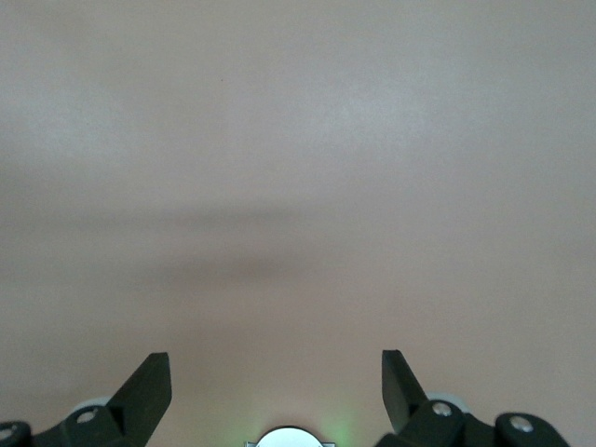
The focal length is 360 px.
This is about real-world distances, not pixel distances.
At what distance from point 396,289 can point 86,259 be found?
0.588 meters

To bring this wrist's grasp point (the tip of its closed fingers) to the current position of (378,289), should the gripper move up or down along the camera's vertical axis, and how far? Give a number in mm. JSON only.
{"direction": "down", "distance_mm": 60}

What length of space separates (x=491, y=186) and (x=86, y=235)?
0.741 meters

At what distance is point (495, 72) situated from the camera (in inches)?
23.09

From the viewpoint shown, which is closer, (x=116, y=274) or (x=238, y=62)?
(x=238, y=62)

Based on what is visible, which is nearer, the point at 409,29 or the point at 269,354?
the point at 409,29

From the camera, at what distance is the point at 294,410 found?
735 mm

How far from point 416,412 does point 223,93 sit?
1.962 ft

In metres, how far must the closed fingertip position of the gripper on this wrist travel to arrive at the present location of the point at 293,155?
0.498

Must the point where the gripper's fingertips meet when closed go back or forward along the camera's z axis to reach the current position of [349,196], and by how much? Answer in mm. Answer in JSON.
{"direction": "forward", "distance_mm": 477}

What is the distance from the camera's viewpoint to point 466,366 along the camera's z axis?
70.0 centimetres

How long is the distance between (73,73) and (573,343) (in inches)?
40.60

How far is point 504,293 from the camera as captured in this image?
26.24 inches

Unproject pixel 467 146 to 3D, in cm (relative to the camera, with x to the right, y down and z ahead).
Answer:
(28.8, -13.4, 61.5)

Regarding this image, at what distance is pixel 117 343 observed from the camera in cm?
71.2

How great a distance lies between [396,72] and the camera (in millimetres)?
592

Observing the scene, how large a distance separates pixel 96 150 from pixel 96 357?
41.0 cm

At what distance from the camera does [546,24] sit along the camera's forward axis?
570mm

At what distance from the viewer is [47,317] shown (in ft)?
2.311

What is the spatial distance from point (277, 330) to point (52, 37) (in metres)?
0.646

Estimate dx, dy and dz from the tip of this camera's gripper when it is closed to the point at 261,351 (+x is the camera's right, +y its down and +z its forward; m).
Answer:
(-0.066, 0.190, 0.545)

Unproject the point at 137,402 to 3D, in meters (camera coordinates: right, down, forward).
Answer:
(-0.055, 0.060, 0.121)

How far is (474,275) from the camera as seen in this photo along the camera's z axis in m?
0.662

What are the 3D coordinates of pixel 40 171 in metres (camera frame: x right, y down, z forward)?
(-0.472, -0.097, 0.648)
